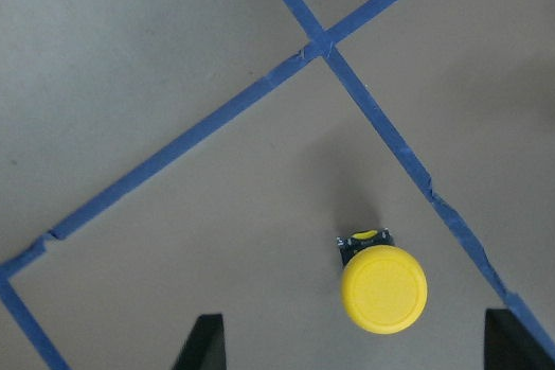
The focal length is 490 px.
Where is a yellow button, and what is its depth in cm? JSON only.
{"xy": [385, 286], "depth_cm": 25.7}
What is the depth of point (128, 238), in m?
0.347
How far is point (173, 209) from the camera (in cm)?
34.6
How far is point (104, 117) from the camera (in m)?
0.347
